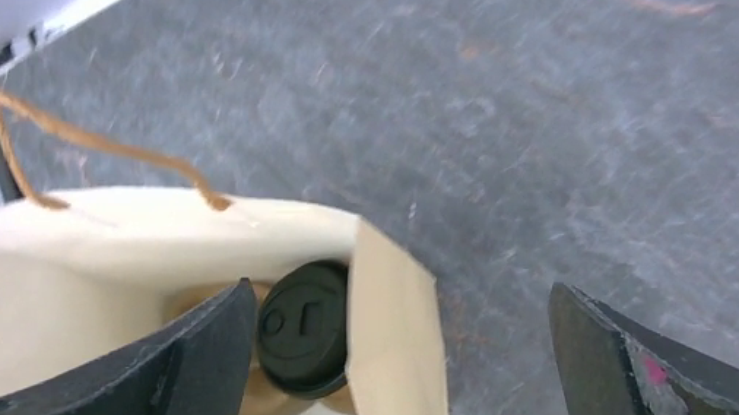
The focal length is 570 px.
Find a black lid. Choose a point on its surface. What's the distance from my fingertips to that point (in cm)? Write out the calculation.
Where the fingertips would meet: pixel (401, 295), depth ≈ 14.9 cm
Black lid: pixel (305, 329), depth ≈ 35.3 cm
Ahead = object depth - fingertip depth = 35.3 - 14.9 = 20.4 cm
Right of the fingertips ≈ -6.2 cm
Down from the fingertips ≈ 4.9 cm
Total distance = √(ahead² + right² + down²) = √(20.4² + (-6.2)² + 4.9²) = 21.9 cm
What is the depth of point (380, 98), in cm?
53.1
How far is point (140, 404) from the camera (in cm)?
8.6
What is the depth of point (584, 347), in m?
0.121
